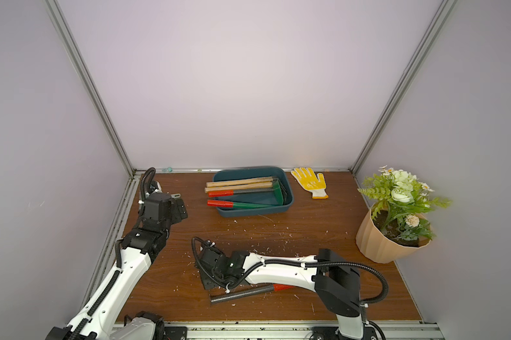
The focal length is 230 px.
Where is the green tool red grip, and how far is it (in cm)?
(278, 196), 105.3 cm
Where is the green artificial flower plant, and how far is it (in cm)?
(400, 202), 73.8 cm
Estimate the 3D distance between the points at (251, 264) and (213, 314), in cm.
34.8
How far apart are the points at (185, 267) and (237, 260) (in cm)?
37.9
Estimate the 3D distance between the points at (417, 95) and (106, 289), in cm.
120.9
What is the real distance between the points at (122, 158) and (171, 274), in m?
0.638
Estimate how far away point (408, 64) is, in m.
0.852
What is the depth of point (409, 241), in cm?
82.6
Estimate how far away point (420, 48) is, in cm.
80.1
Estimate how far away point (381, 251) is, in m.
0.835
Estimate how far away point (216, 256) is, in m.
0.646
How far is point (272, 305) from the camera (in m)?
0.818
